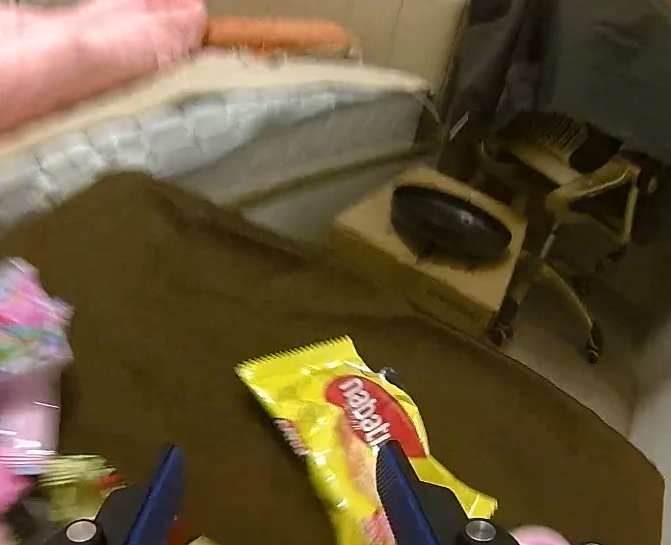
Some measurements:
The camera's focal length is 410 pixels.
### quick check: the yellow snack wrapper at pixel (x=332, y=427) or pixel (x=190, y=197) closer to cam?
the yellow snack wrapper at pixel (x=332, y=427)

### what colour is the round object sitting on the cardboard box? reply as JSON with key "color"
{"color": "black"}

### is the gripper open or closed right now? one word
Open

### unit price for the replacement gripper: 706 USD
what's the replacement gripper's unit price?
The replacement gripper costs 706 USD per unit.

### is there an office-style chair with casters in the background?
Yes, at the right.

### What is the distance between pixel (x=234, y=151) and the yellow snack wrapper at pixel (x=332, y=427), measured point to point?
521 mm

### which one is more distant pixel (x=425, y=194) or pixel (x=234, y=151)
pixel (x=425, y=194)

